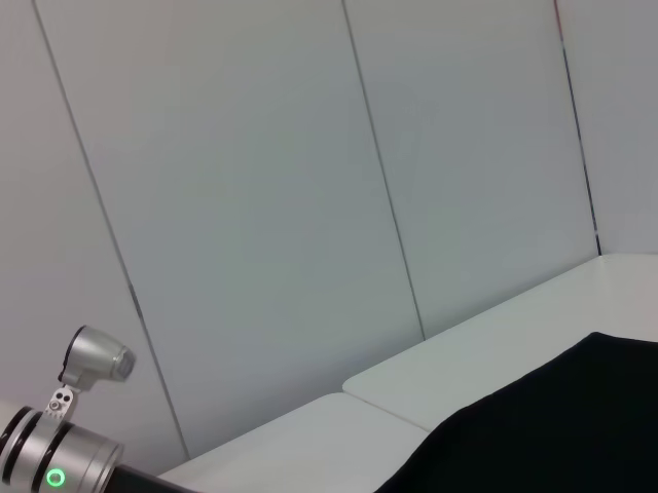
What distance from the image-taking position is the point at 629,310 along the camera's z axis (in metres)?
0.84

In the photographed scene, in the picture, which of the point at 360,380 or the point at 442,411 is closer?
the point at 442,411

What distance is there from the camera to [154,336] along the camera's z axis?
0.81 meters

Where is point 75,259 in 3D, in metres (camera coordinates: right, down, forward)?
(-0.315, 0.013, 0.762)

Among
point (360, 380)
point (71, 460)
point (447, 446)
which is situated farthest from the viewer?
point (360, 380)

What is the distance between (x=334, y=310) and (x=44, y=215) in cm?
40.2

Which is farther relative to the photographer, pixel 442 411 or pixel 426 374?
pixel 426 374

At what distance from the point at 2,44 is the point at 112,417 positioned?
464 millimetres

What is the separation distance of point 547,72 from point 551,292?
351 mm

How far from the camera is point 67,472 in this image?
1.455 ft

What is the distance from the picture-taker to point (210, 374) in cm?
84.4

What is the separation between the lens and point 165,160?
2.589ft

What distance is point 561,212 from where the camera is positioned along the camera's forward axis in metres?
1.05

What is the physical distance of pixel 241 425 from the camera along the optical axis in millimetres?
868

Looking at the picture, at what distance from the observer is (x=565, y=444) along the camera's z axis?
58.2 cm

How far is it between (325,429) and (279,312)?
19.1 centimetres

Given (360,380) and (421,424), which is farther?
(360,380)

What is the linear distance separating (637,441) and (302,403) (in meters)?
0.47

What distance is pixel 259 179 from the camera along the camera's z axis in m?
0.84

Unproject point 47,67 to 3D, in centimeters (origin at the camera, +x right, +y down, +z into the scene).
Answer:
(-33.1, -21.0, 72.5)

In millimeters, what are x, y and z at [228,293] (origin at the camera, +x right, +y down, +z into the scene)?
(-144, 60, 842)

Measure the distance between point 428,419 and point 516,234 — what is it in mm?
430

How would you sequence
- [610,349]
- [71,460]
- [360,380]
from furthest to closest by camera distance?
[360,380], [610,349], [71,460]
